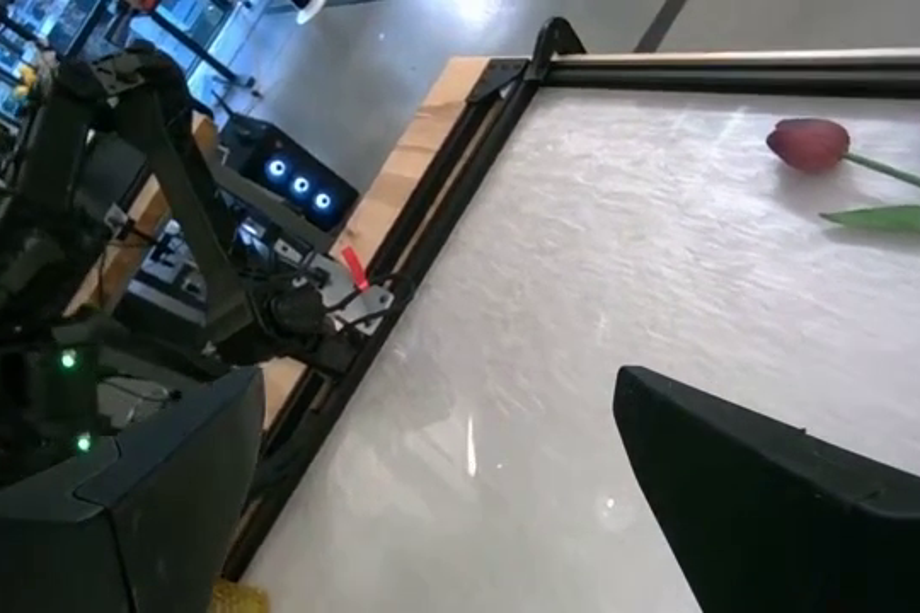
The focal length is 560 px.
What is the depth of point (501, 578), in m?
0.405
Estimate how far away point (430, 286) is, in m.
0.593
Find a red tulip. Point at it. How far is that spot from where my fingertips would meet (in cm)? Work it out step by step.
Where the fingertips would meet: at (454, 396), depth ≈ 10.9 cm
Red tulip: at (806, 142), depth ≈ 36.6 cm
Ahead = object depth - fingertip depth = 36.6 - 10.9 = 25.7 cm
Right of the fingertips ≈ 26.1 cm
Down from the fingertips ≈ -12.5 cm
Distance = sqrt(ahead^2 + right^2 + down^2) = sqrt(25.7^2 + 26.1^2 + (-12.5)^2) = 38.7 cm
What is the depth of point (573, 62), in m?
0.575
